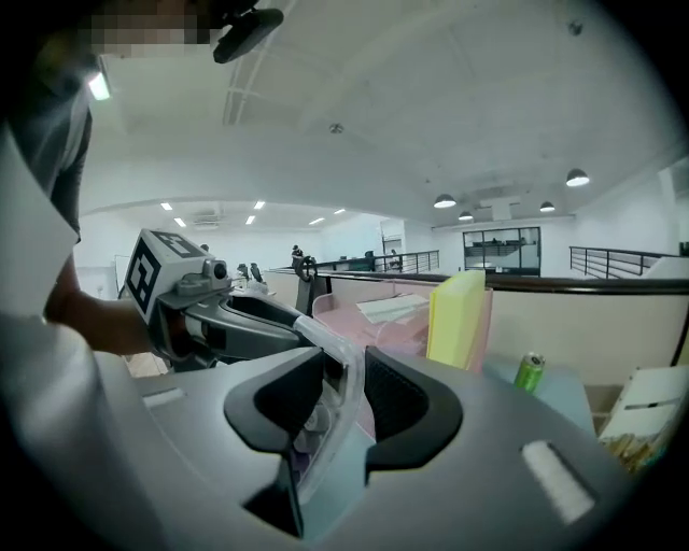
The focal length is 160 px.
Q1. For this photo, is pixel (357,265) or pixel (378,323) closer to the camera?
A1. Pixel (378,323)

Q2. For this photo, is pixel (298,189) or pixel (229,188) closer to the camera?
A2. Pixel (229,188)

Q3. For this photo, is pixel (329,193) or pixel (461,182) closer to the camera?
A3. Pixel (329,193)

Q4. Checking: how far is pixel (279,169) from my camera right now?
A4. Approximately 251 cm

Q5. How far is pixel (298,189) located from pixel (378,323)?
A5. Approximately 315 cm

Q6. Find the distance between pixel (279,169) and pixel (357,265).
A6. Approximately 262 cm

